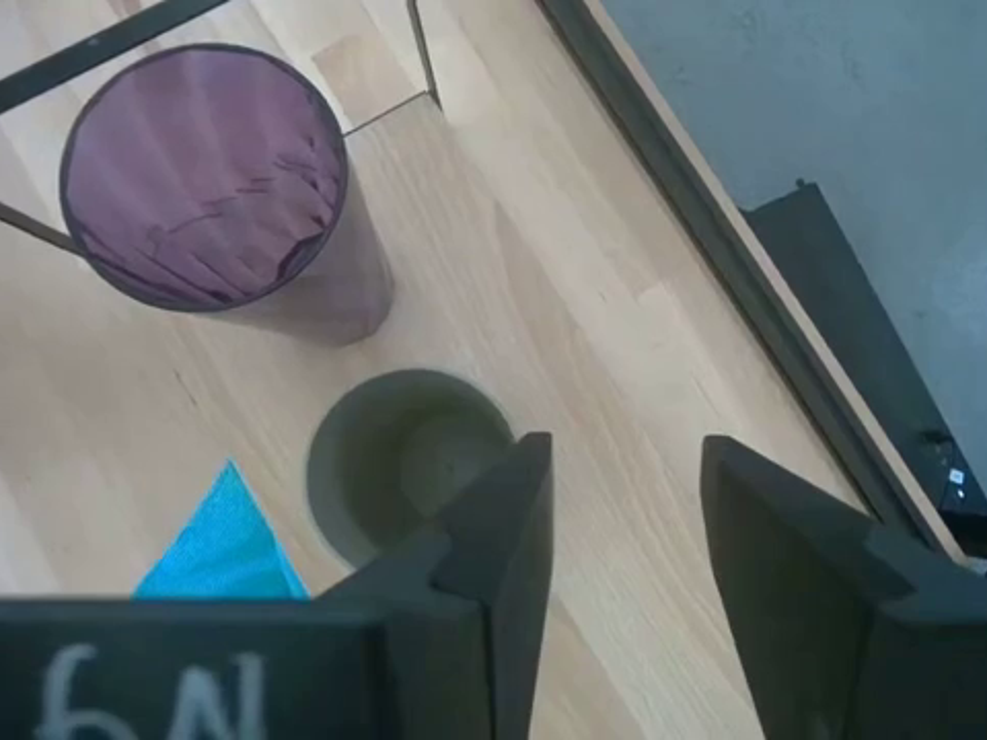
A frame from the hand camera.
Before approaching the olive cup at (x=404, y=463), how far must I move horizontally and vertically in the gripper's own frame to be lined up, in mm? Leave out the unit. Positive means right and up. -90, -117
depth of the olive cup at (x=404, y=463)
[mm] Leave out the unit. 354
